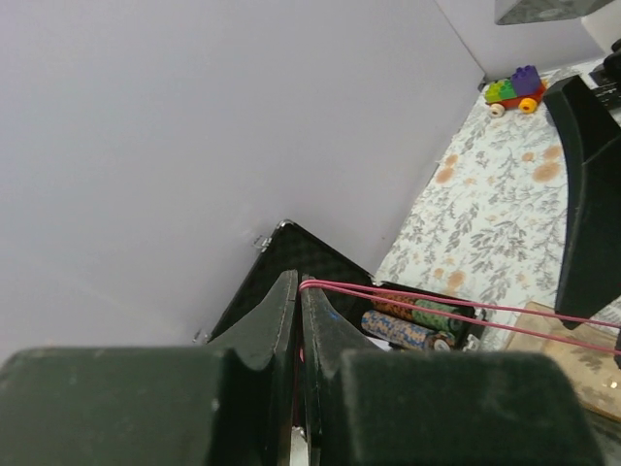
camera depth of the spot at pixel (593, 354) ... 423 millimetres
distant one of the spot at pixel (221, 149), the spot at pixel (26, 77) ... the spot at pixel (221, 149)
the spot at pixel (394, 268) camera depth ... 737 millimetres
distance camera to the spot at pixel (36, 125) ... 496 millimetres
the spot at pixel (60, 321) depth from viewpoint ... 538 millimetres
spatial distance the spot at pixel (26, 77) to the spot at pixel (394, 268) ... 647 millimetres
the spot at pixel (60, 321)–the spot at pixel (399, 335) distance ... 496 millimetres
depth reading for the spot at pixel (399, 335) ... 580 millimetres
